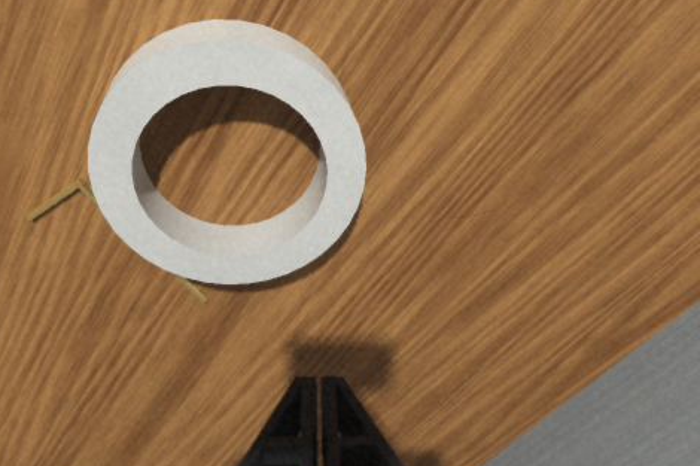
Is the hex key rightward of where the gripper currently is? no
how much further forward from fingertips to the hex key
Answer in a sentence. The axial distance from the jaws to the hex key is 13.2 centimeters.
Shift the hand to face the roll of tape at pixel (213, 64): how much over and up or down? Answer in a sentence. Pointing the fingers straight at the roll of tape calls for a shift of 3.5 centimeters to the left and 5.0 centimeters up.
Left of the end effector or right of it, where's the spot at pixel (45, 353)? Answer in a sentence. The side of the gripper that the spot at pixel (45, 353) is on is the left.
How far is the spot at pixel (365, 17) in front of your fingers, counting only the gripper's forward direction? Answer in a sentence. In the pointing direction, the distance still to close between the jaws and the spot at pixel (365, 17) is 13.9 centimeters.
So how far away from us is the roll of tape in this picture? Answer in a sentence. In camera coordinates, the roll of tape has a depth of 19.4 centimeters.
